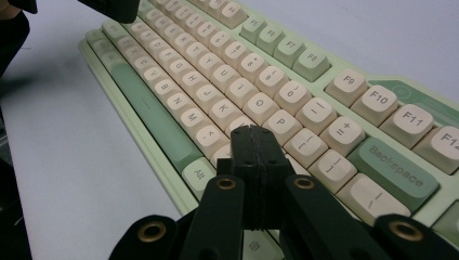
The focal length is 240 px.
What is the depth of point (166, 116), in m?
0.161
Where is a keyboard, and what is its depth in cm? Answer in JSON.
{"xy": [205, 70], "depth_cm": 17.6}
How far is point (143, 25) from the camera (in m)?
0.221
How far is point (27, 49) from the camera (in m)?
0.287
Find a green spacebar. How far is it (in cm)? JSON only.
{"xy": [182, 152], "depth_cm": 14.4}
